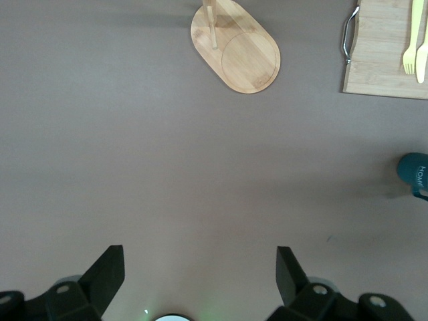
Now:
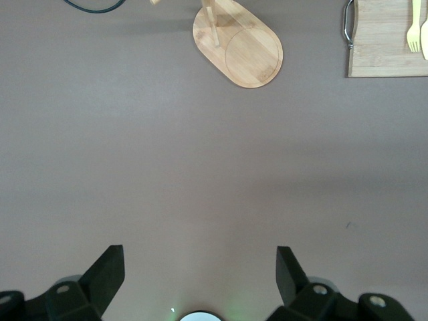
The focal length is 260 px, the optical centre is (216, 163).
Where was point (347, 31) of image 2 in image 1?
[346, 46]
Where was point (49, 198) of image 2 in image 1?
[25, 188]
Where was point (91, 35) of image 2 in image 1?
[83, 21]
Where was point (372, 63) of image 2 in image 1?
[368, 80]
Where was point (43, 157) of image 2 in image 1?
[21, 144]
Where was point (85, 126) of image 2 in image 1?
[69, 116]
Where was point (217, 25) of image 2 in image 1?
[216, 25]
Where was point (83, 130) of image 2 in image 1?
[66, 120]
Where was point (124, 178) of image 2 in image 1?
[107, 174]
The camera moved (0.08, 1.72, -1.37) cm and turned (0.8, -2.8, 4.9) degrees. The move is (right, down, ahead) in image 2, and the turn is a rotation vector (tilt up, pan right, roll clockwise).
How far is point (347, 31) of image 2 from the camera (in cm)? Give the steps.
In image 1: (346, 46)
Lens distortion: small
Without the rotation = (346, 46) rotated by (-0.8, 2.8, -4.9) degrees = (351, 36)
Disparity in y = 36 - 31 = 5 px, too small to triangulate
Depth by eye ≈ 56.7 cm
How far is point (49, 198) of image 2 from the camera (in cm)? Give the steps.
In image 1: (25, 188)
Lens distortion: small
Without the rotation = (25, 188) rotated by (-0.8, 2.8, -4.9) degrees = (46, 206)
Disparity in y = 206 - 198 = 8 px, too small to triangulate
Depth by eye ≈ 66.0 cm
